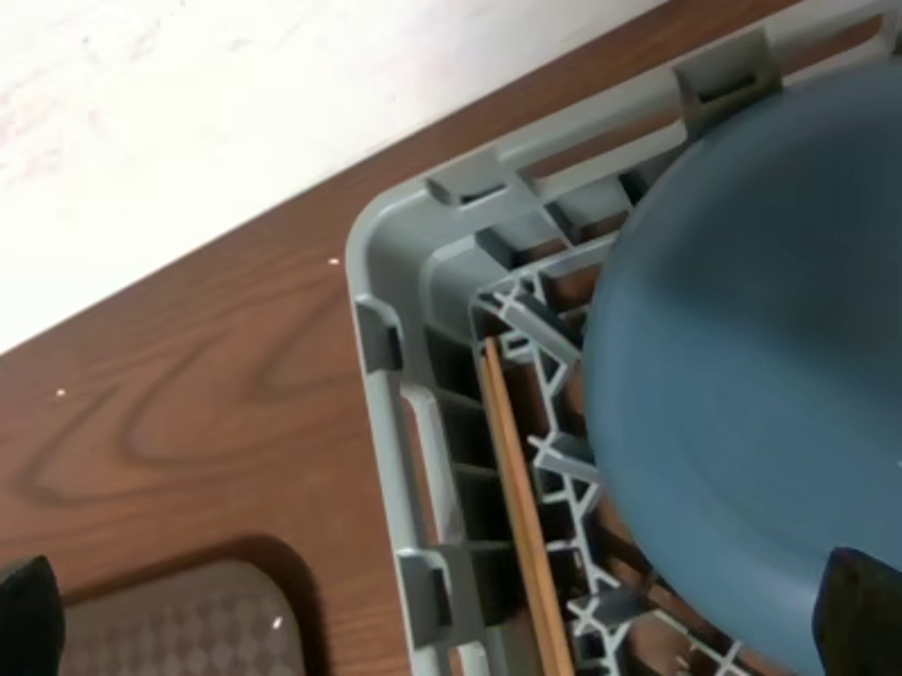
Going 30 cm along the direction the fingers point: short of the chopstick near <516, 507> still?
no
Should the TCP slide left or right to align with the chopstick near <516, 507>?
right
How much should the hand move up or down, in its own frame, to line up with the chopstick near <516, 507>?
down 11.9 cm
